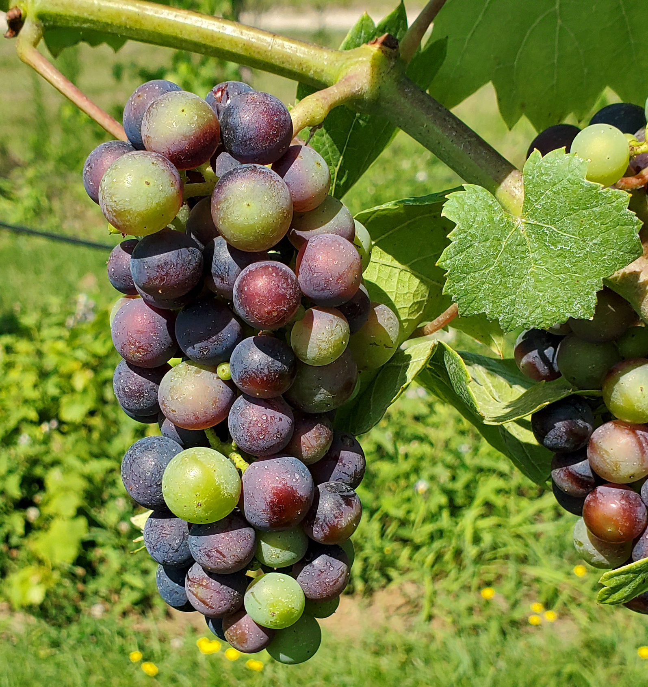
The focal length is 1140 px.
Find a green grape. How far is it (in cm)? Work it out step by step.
Pixel: (140, 193)
Endpoints: (117, 229), (163, 157)
Size in pixels = √((163 − 117)² + (229 − 157)²) = 85 px
Real size ≈ 1.6 cm
Depth = focal length × real size ÷ size in pixels = 1140 × 1.6 ÷ 85 = 21.5 cm
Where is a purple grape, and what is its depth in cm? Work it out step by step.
Pixel: (148, 469)
Endpoints: (139, 504), (156, 436)
Size in pixels = √((156 − 139)² + (504 − 436)²) = 70 px
Real size ≈ 1.5 cm
Depth = focal length × real size ÷ size in pixels = 1140 × 1.5 ÷ 70 = 24.4 cm
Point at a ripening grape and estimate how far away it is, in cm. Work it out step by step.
Pixel: (251, 207)
Endpoints: (242, 165), (261, 250)
Size in pixels = √((261 − 242)² + (250 − 165)²) = 87 px
Real size ≈ 1.7 cm
Depth = focal length × real size ÷ size in pixels = 1140 × 1.7 ÷ 87 = 22.3 cm
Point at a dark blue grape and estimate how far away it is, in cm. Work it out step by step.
Pixel: (256, 128)
Endpoints: (229, 101), (282, 154)
Size in pixels = √((282 − 229)² + (154 − 101)²) = 75 px
Real size ≈ 1.4 cm
Depth = focal length × real size ÷ size in pixels = 1140 × 1.4 ÷ 75 = 21.3 cm
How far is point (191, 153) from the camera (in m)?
0.220
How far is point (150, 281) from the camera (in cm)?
22.3
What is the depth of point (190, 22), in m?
0.251
